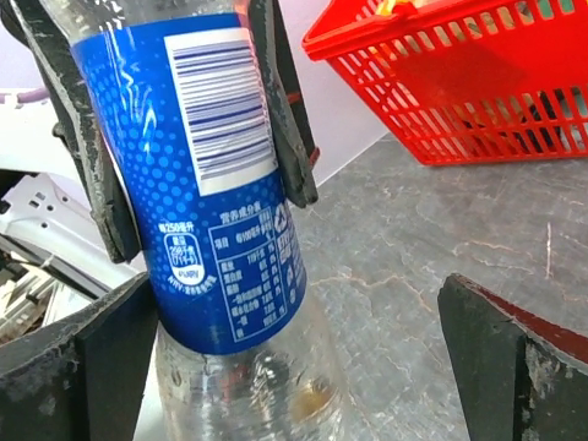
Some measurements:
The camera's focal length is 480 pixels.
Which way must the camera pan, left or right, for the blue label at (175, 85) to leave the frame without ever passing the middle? right
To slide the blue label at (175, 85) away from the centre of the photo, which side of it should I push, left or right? right
